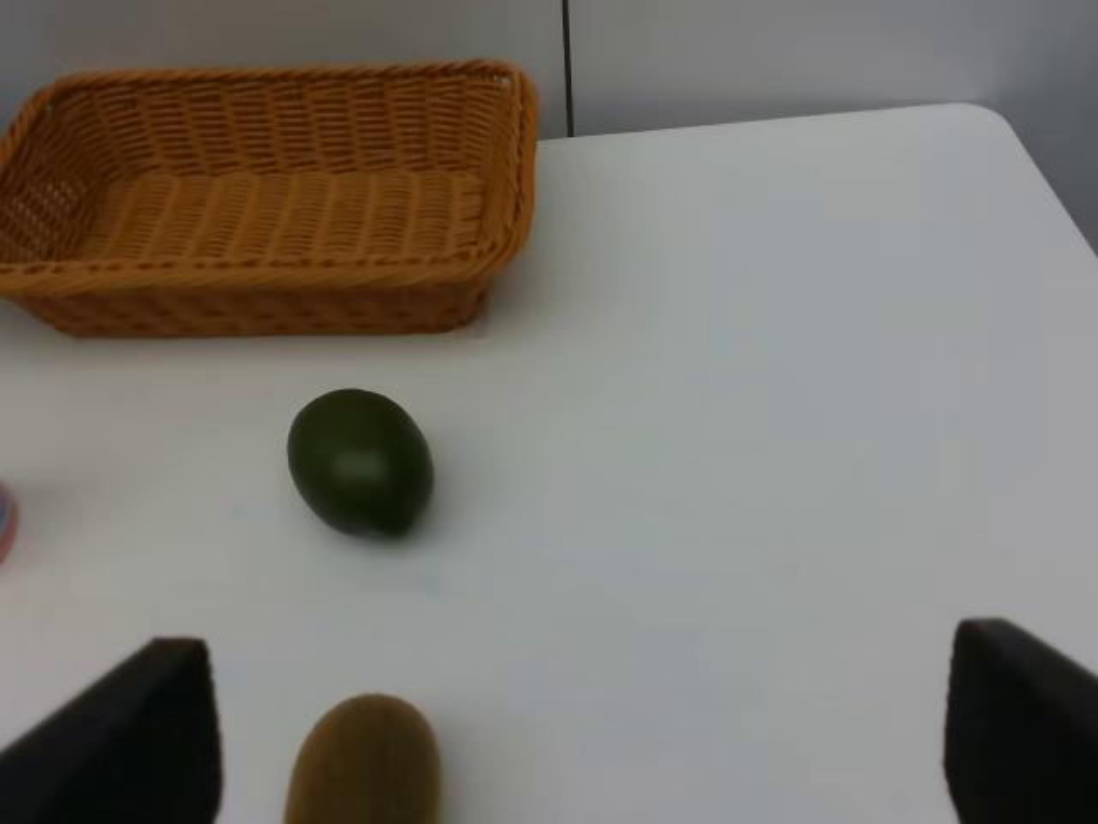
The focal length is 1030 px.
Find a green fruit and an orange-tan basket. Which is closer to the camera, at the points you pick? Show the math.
Green fruit: at (361, 455), depth ≈ 43.0 cm
Orange-tan basket: at (180, 201), depth ≈ 65.8 cm
Comparison: 43.0 < 65.8
Answer: green fruit
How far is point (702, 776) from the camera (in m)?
0.384
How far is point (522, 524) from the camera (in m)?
0.468
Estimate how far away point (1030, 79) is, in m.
0.698
